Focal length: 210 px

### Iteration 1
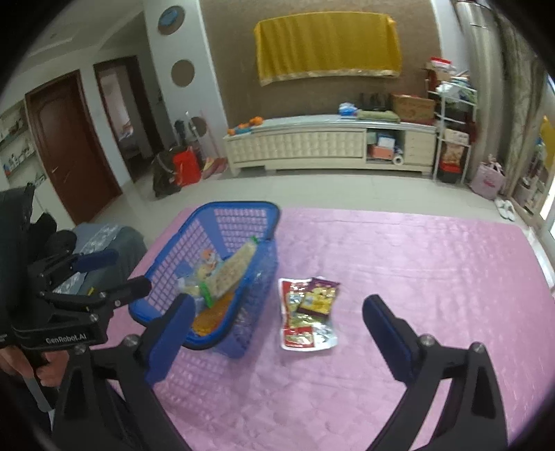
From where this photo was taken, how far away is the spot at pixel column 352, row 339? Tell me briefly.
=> Close to 10.9 inches.
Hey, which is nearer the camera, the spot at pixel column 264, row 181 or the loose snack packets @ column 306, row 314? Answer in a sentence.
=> The nearer one is the loose snack packets @ column 306, row 314.

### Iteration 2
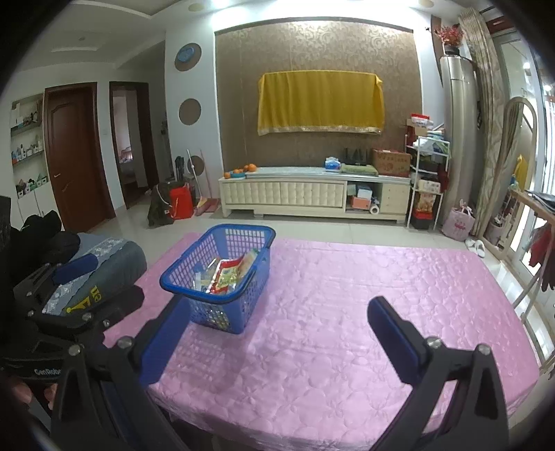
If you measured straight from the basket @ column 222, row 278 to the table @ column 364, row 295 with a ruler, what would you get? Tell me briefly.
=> Looks like 12.8 inches.
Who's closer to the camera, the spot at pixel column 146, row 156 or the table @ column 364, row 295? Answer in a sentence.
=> The table @ column 364, row 295 is nearer the lens.
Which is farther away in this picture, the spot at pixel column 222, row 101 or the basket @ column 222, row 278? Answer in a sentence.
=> I'd go with the spot at pixel column 222, row 101.
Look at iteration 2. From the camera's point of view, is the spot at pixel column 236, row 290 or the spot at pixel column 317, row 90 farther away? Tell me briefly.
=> The spot at pixel column 317, row 90.
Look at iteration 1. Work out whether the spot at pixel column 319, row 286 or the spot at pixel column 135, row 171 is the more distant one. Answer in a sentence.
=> The spot at pixel column 135, row 171 sits farther back.
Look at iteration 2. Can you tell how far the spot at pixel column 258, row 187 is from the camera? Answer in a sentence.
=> Its depth is about 69.3 inches.
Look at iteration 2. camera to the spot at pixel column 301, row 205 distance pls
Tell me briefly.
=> 69.7 inches, roughly.
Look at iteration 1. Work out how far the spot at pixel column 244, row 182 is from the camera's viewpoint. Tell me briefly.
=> Close to 64.9 inches.
